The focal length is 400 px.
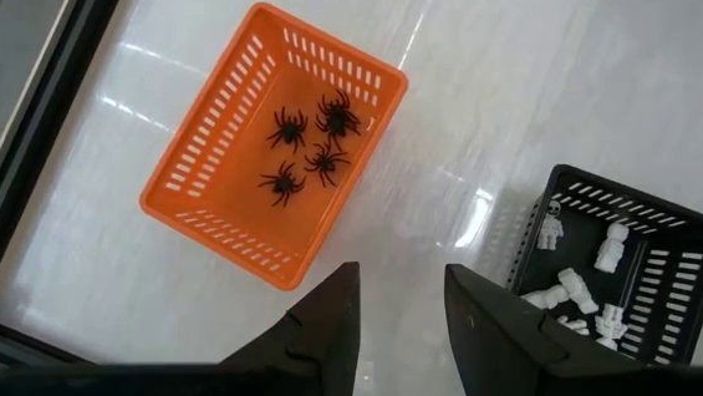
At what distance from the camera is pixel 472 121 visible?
0.992 feet

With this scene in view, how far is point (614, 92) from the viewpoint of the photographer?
11.72 inches

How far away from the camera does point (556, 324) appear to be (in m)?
0.070

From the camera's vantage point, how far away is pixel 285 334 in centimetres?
6.6

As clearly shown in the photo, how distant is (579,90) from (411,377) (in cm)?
24.9

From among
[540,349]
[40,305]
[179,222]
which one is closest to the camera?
[540,349]

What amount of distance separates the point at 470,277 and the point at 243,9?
0.305m

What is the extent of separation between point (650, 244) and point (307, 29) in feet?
0.914

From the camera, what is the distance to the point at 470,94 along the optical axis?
305 mm

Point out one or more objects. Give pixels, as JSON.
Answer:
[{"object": "orange mesh tray", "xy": [203, 169]}]

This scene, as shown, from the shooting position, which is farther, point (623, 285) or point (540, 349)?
point (623, 285)

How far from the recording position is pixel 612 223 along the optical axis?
27.6 centimetres

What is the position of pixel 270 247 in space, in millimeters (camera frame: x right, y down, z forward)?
(-58, 36, 294)

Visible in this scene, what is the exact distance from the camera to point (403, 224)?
0.976 feet

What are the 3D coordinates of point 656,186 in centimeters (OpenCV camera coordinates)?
(22.6, -0.9, 28.8)

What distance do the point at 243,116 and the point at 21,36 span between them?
1396mm

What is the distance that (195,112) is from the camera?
259mm

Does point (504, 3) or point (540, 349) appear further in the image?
point (504, 3)
